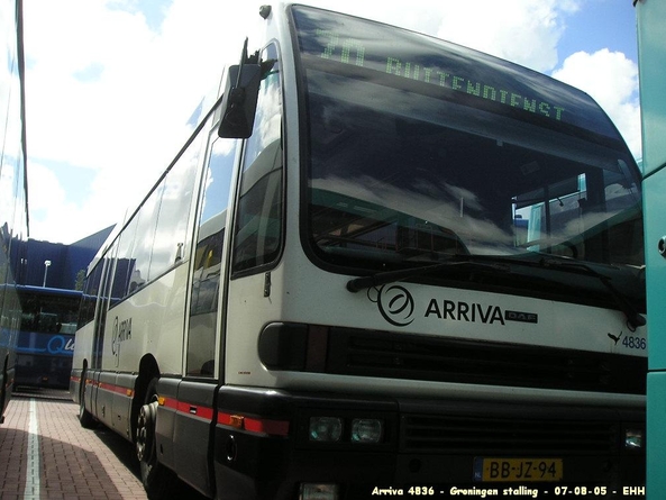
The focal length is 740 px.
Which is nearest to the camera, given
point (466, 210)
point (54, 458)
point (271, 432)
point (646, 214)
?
point (646, 214)

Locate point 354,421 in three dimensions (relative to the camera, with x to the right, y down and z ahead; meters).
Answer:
(0.10, 0.82, 3.50)

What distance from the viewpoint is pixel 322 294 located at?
3.65 metres

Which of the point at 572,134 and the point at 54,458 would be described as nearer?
the point at 572,134

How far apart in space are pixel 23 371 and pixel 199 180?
1868cm

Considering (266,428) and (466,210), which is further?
(466,210)

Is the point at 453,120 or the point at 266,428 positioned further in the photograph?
the point at 453,120

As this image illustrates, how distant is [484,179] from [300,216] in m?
1.20

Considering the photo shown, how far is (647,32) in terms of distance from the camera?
2.35 meters

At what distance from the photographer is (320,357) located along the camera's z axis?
3.59 metres

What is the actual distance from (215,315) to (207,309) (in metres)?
0.23

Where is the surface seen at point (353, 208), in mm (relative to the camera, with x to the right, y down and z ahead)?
(106, -218, 3863)

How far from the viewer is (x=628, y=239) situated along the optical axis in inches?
175

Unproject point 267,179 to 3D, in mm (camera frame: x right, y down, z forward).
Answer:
(-358, -389, 4047)

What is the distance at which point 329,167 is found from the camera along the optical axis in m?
3.92

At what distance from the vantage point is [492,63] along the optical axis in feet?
16.5

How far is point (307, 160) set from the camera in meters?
3.88

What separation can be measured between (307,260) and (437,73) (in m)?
1.61

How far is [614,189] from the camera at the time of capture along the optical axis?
4.72m

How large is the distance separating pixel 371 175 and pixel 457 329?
947 millimetres

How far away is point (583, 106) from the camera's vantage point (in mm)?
5204

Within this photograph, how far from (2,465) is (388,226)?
5.92m

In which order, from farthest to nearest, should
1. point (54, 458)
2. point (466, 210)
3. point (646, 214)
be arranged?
point (54, 458) > point (466, 210) > point (646, 214)
